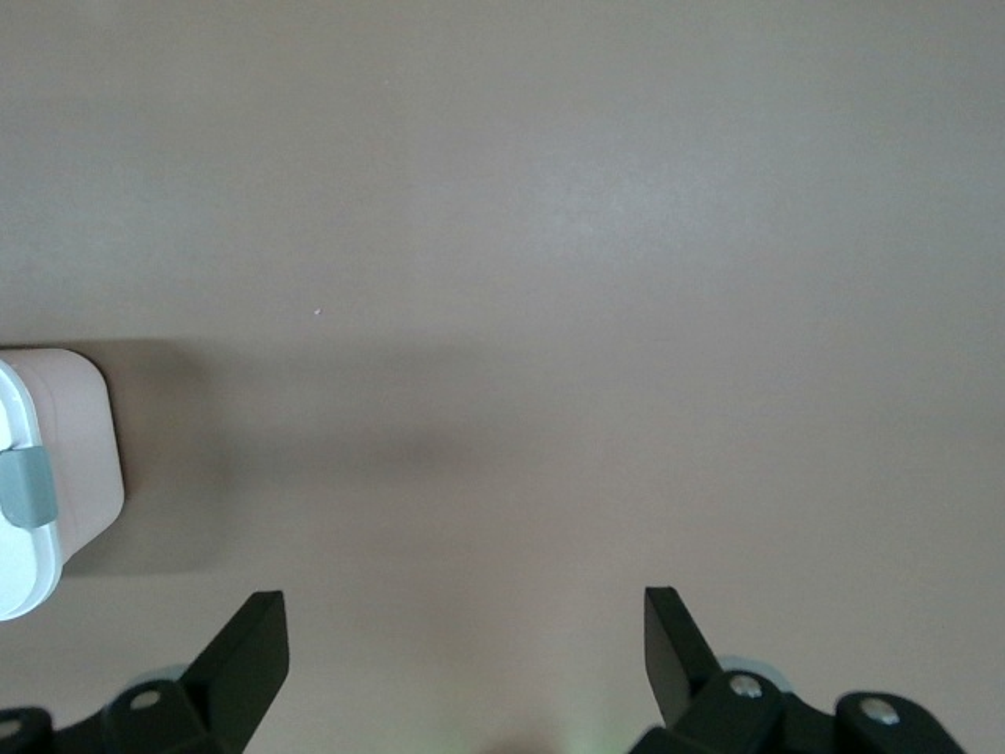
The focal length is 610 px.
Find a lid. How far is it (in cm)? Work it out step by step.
Location: (29, 538)
Opposite edges: (30, 398), (30, 610)
Size in the image = 610 - 398 = 212 px
Physical size ~ 17.9 cm
Depth = focal length * physical size / size in the image = 610 * 17.9 / 212 = 51.5 cm
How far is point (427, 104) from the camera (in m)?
0.565
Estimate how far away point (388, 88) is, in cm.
56.3
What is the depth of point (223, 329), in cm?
60.8
